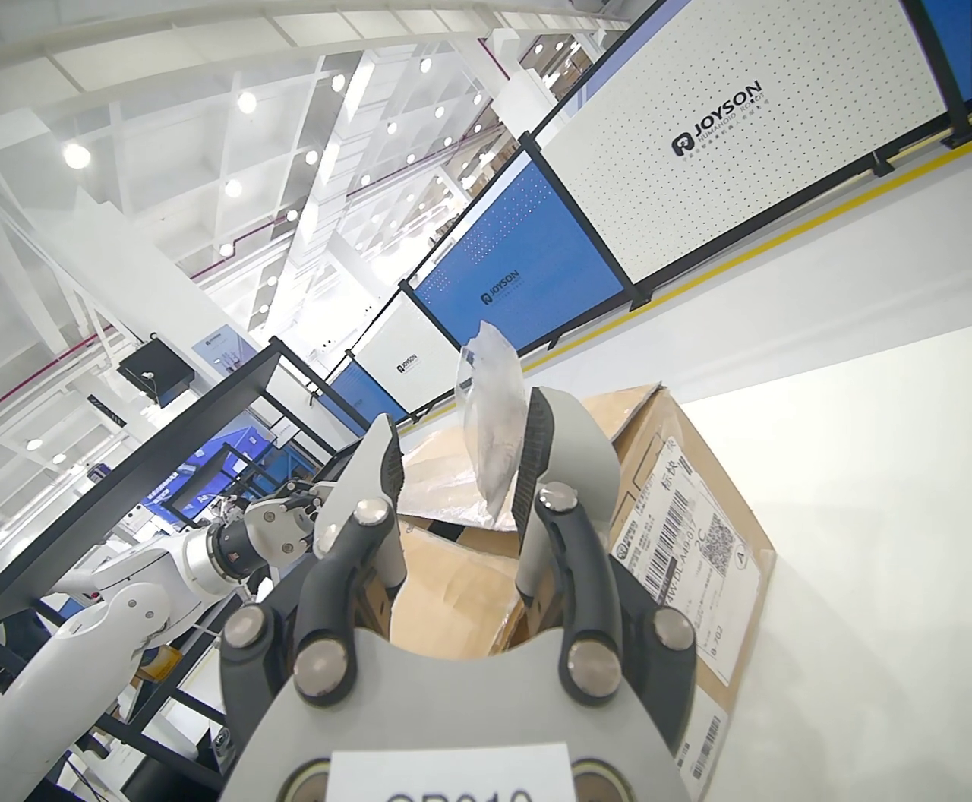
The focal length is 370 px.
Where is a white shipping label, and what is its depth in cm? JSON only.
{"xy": [680, 544], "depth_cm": 19.4}
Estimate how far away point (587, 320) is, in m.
2.550
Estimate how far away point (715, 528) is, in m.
0.212
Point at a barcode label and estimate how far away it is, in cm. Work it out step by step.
Location: (714, 727)
Edges: (695, 777), (719, 717)
Apparent span = √((719 - 695)² + (777 - 717)²) = 65 px
Actual span ≈ 3.3 cm
Distance from the camera = focal length × actual span / apparent span = 370 × 3.3 / 65 = 18.8 cm
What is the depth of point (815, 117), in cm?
136.6
